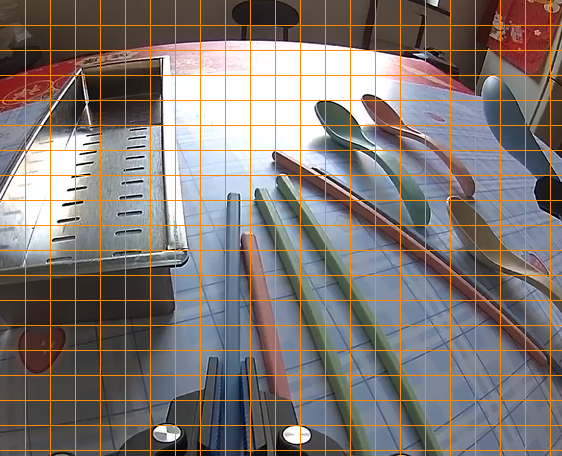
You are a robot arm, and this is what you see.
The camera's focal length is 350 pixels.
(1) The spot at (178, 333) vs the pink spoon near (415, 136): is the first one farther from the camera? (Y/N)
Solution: N
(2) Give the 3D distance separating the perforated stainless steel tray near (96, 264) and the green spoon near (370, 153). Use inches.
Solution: 7.9
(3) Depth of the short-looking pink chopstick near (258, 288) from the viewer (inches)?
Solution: 6.1
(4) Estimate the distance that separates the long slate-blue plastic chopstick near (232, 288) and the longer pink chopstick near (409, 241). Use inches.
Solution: 4.2
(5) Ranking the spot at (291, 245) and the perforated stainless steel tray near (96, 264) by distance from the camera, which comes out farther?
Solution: spot at (291, 245)
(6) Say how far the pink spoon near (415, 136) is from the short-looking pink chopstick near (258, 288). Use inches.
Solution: 8.7
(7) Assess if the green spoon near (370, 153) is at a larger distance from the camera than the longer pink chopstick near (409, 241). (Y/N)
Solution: Y
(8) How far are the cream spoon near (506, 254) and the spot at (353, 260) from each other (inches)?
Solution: 4.5
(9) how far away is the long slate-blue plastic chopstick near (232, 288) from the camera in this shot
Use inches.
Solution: 6.1
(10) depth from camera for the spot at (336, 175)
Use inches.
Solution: 9.5
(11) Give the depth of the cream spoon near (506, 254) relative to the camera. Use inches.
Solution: 7.7
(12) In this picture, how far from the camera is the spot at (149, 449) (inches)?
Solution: 2.5
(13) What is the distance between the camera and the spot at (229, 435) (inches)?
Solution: 4.2
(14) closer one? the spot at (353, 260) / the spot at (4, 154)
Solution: spot at (353, 260)
